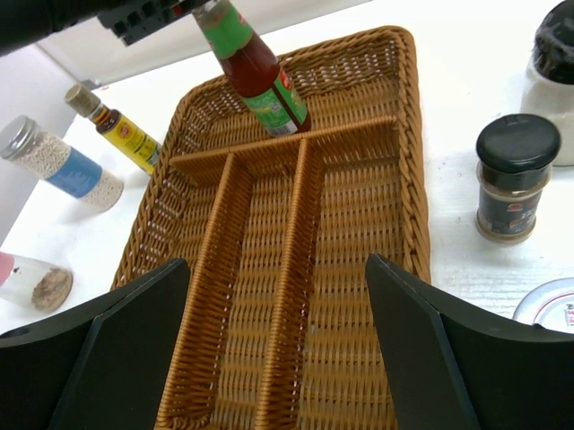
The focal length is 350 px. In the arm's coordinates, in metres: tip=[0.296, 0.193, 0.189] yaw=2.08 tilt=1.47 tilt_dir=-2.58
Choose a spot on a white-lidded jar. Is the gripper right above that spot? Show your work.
White-lidded jar: pixel (32, 148)
Where the gripper would land: (373, 346)
Gap right in the image ≈ -0.348 m
Gap up in the image ≈ 0.242 m
Image right, in the arm's axes = (cos(yaw), sin(yaw)) = (cos(2.08), sin(2.08)) = (-0.487, 0.873)
Image up, in the arm's axes = (-sin(yaw), cos(yaw)) = (-0.873, -0.487)
Move = gap right * image right + gap up * image up = -0.348 * (-0.487, 0.873) + 0.242 * (-0.873, -0.487) = (-0.042, -0.422) m
Goal = tip + move = (0.296, 0.193) + (-0.042, -0.422) = (0.254, -0.229) m
Length of the move = sqrt((-0.042)^2 + (-0.422)^2) = 0.424 m
Lined up (within 0.02 m)? 0.424 >= 0.02, so no
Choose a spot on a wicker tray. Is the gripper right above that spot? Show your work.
Wicker tray: pixel (275, 221)
Where the gripper would land: (373, 346)
Gap right in the image ≈ -0.082 m
Gap up in the image ≈ 0.133 m
Image right, in the arm's axes = (cos(yaw), sin(yaw)) = (cos(2.08), sin(2.08)) = (-0.487, 0.873)
Image up, in the arm's axes = (-sin(yaw), cos(yaw)) = (-0.873, -0.487)
Move = gap right * image right + gap up * image up = -0.082 * (-0.487, 0.873) + 0.133 * (-0.873, -0.487) = (-0.076, -0.136) m
Goal = tip + move = (0.296, 0.193) + (-0.076, -0.136) = (0.220, 0.057) m
Length of the move = sqrt((-0.076)^2 + (-0.136)^2) = 0.156 m
Lined up (within 0.02 m)? 0.156 >= 0.02, so no
